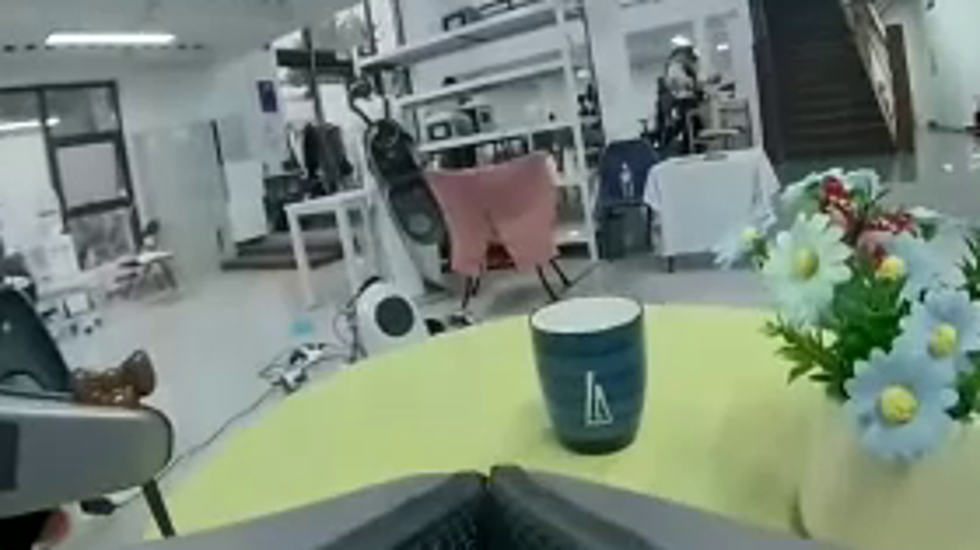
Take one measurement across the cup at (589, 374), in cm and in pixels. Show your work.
Actual size ≈ 7.4 cm
Opposite edges: (537, 374), (645, 374)
Apparent size = 645 - 537 = 108 px
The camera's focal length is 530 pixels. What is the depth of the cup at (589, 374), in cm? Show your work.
Depth = focal length × actual size / apparent size = 530 × 7.4 / 108 = 36.3 cm
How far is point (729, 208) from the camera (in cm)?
298.3
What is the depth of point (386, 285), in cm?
244.5
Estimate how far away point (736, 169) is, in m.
2.94
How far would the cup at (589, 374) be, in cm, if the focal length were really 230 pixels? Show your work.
Depth = focal length × actual size / apparent size = 230 × 7.4 / 108 = 15.8 cm
